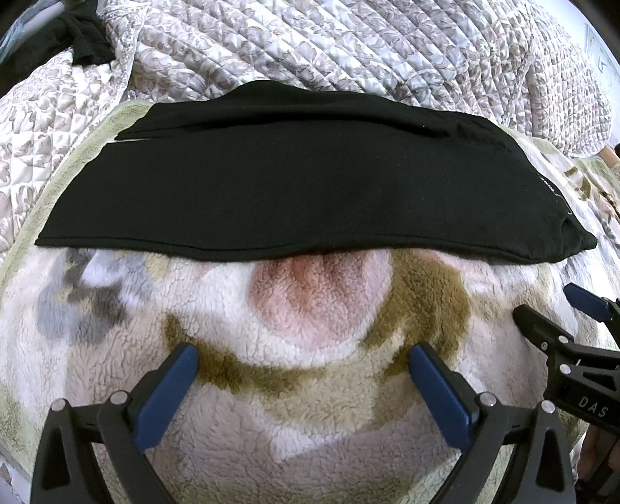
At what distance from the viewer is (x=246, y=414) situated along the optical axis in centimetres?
7.4

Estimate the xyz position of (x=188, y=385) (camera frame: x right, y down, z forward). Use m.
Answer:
(-0.046, 0.049, 0.077)

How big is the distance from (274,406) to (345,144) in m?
0.169

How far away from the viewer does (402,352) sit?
9.5 centimetres

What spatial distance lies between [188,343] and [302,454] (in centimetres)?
6.1

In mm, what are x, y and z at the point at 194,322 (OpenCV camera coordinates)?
(-51, 30, 99)

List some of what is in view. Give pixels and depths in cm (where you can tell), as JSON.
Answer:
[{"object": "quilted floral bedspread", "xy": [346, 41]}, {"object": "fluffy fleece blanket", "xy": [314, 399], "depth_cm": 8.0}]

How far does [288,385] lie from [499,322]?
0.115 metres

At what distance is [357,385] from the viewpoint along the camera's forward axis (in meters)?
0.085

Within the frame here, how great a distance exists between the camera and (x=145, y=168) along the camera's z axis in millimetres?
156

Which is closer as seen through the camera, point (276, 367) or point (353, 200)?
point (276, 367)

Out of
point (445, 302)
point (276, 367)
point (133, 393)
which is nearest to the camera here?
point (133, 393)

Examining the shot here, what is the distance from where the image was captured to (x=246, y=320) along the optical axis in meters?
0.102

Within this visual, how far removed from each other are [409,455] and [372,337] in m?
0.052

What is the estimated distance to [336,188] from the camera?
14.6 centimetres

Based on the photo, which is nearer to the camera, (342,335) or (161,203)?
(342,335)

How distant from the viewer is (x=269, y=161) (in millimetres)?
162

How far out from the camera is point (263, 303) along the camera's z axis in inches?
4.23
